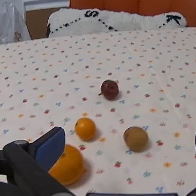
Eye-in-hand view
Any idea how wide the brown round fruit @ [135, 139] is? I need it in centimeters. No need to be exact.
3cm.
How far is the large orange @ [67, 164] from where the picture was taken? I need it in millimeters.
194mm.
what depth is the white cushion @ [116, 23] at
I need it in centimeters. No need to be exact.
74cm.
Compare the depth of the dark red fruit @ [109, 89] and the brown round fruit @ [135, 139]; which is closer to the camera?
The brown round fruit.
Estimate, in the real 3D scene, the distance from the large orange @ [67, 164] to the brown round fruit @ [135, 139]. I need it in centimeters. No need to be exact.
8cm.
